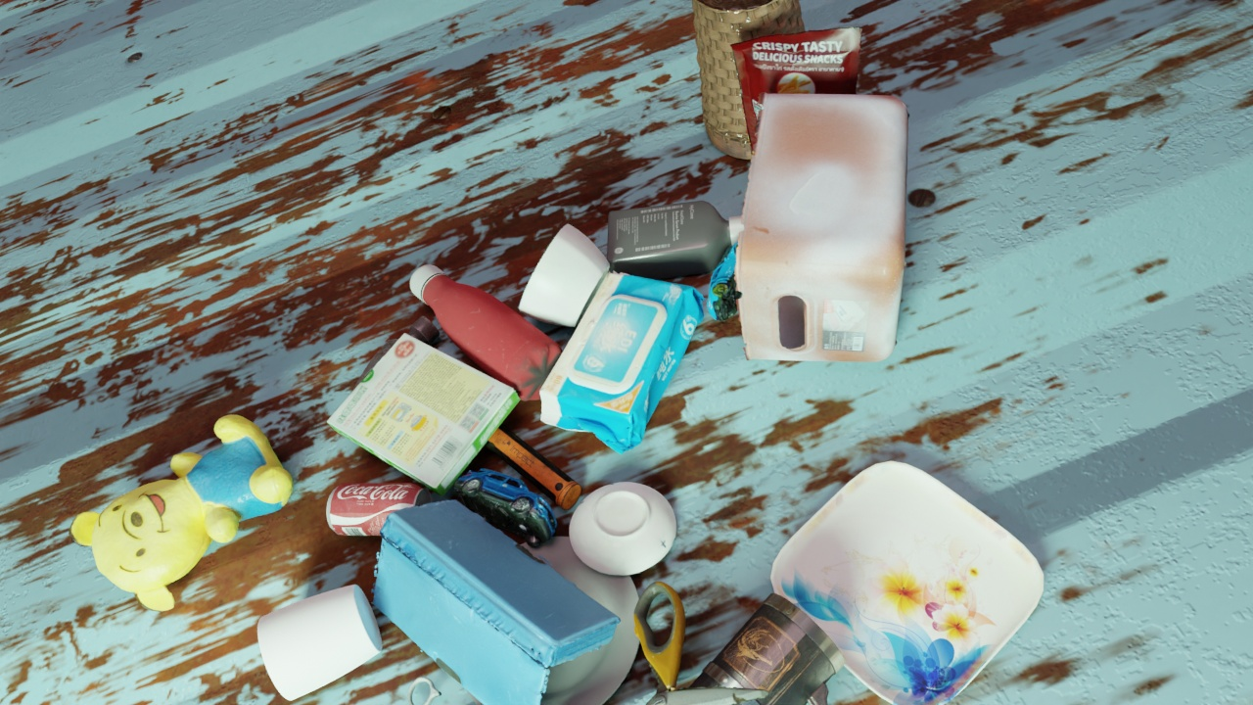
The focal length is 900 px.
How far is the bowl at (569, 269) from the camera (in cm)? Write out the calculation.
Edge pixels: (589, 237), (541, 321)
Real size across the line of sight ≈ 10.9 cm
Apparent size = √((589 − 541)² + (321 − 237)²) = 97 px
Distance from the camera = focal length × real size ÷ apparent size = 900 × 10.9 ÷ 97 = 101.1 cm
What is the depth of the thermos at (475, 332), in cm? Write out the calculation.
Edge pixels: (412, 271), (546, 377)
Real size across the line of sight ≈ 19.5 cm
Apparent size = √((546 − 412)² + (377 − 271)²) = 171 px
Distance from the camera = focal length × real size ÷ apparent size = 900 × 19.5 ÷ 171 = 102.6 cm
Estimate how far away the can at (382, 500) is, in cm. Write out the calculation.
Edge pixels: (327, 499), (432, 499)
Real size across the line of sight ≈ 10.7 cm
Apparent size = 432 − 327 = 105 px
Distance from the camera = focal length × real size ÷ apparent size = 900 × 10.7 ÷ 105 = 91.7 cm
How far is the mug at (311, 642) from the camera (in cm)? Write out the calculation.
Edge pixels: (263, 663), (376, 620)
Real size across the line of sight ≈ 11.4 cm
Apparent size = √((376 − 263)² + (663 − 620)²) = 121 px
Distance from the camera = focal length × real size ÷ apparent size = 900 × 11.4 ÷ 121 = 84.8 cm
